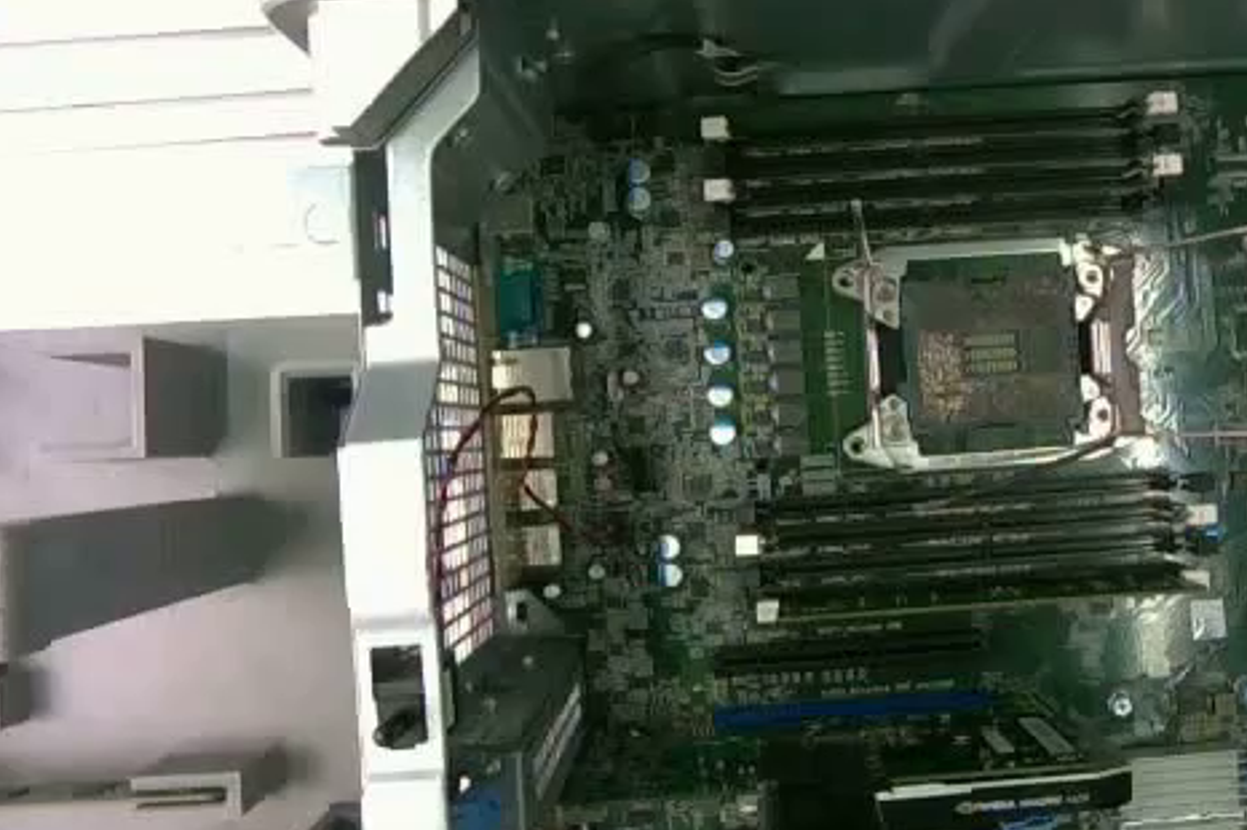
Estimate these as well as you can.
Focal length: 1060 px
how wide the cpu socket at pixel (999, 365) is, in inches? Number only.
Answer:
3.4
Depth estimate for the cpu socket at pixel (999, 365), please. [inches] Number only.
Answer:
14.1
